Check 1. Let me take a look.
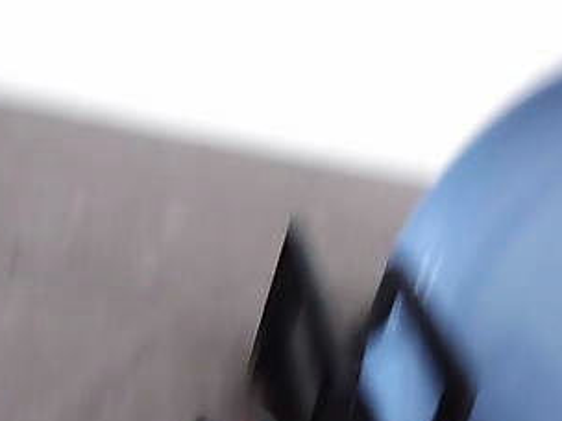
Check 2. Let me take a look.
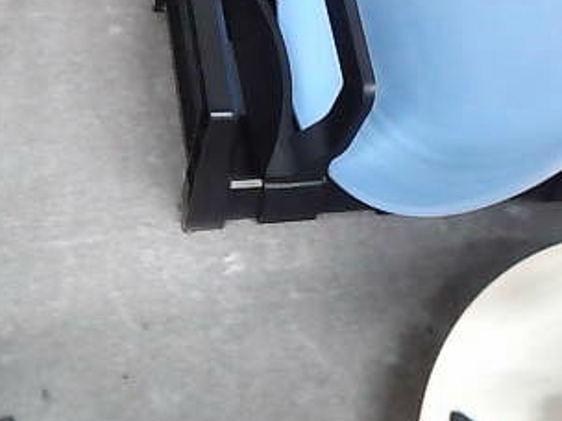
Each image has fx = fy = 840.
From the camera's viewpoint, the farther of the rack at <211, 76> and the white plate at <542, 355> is the white plate.
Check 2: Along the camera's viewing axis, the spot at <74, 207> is 32.5 centimetres out.
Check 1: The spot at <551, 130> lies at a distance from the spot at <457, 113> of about 36.2 centimetres.
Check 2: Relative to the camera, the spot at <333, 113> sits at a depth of 30.3 centimetres.
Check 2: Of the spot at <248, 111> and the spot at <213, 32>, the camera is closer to the spot at <213, 32>.
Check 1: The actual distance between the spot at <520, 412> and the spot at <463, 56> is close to 46.6 centimetres.
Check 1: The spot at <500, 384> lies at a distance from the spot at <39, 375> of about 19.5 centimetres.
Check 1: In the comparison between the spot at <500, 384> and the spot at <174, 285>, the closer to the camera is the spot at <500, 384>.
